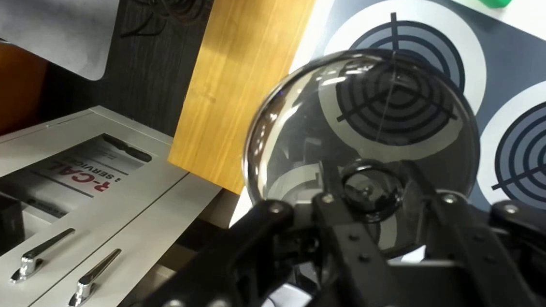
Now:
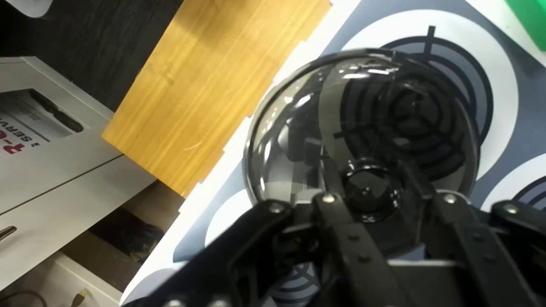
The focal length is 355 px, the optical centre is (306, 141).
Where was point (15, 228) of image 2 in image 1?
[120, 250]
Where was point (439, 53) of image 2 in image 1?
[405, 32]
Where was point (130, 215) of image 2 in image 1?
[207, 224]
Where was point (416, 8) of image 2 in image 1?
[377, 2]
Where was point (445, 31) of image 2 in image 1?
[405, 14]
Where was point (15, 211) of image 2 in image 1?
[116, 236]
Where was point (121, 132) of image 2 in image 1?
[182, 153]
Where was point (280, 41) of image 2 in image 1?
[298, 39]
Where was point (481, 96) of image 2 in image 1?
[450, 58]
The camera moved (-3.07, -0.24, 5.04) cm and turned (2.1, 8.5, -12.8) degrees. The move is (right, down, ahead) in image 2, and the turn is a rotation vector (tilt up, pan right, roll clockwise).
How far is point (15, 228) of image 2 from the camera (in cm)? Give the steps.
In image 1: (120, 250)
Lens distortion: small
Without the rotation = (120, 250) rotated by (-2.1, -8.5, 12.8) degrees = (20, 221)
Shift in y = 221 - 228 = -7 px, too small to triangulate
Estimated depth: about 61.3 cm
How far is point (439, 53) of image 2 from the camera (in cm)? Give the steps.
In image 1: (405, 32)
Lens distortion: small
Without the rotation = (405, 32) rotated by (-2.1, -8.5, 12.8) degrees = (369, 67)
Shift in x = 369 - 439 = -70 px
Pixels from centre = 369 - 306 = 63 px
Depth = (focal length * move right - pixels from centre * move ahead) / shift = (355 * (-3.07) - 63 * 5.04) / (-70) = (-1089.85 - 317.52) / (-70) = -1407.37 / (-70) = 20.1 cm
